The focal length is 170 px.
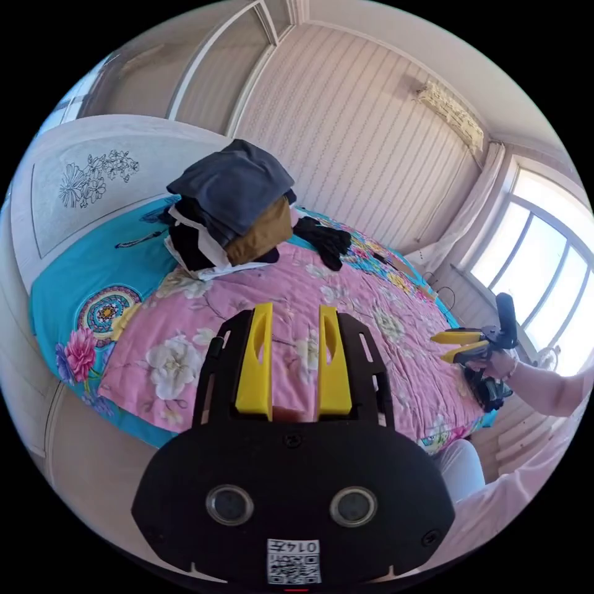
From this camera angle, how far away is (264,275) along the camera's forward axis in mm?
627

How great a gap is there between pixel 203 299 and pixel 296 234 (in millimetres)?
812

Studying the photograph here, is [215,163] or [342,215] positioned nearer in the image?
[215,163]

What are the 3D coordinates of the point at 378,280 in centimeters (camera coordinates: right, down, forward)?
(51.8, -14.7, 107.5)

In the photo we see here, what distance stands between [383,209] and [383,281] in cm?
143.4

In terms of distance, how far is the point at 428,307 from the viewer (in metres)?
1.13

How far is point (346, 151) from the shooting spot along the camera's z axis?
4.928ft

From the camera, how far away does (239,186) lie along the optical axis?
37.1cm

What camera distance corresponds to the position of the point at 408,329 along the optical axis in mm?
757

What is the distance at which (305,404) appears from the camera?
343mm

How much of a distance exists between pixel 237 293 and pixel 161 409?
14.63 inches

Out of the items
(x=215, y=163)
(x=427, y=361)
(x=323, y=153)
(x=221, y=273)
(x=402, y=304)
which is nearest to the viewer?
(x=215, y=163)

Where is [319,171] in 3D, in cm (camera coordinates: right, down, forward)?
(23.0, -152.1, 167.6)

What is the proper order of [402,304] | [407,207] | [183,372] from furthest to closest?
[407,207], [402,304], [183,372]

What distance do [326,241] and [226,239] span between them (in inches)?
32.93

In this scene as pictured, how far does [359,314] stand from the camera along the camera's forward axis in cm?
70.5

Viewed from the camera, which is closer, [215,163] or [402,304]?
[215,163]

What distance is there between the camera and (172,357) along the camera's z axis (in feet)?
0.96

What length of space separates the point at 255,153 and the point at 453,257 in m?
2.73

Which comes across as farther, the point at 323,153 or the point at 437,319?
the point at 323,153

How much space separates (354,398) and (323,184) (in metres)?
2.25

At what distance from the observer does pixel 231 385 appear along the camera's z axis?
0.07 meters

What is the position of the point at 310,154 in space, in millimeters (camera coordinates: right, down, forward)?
(120, -1689, 1551)
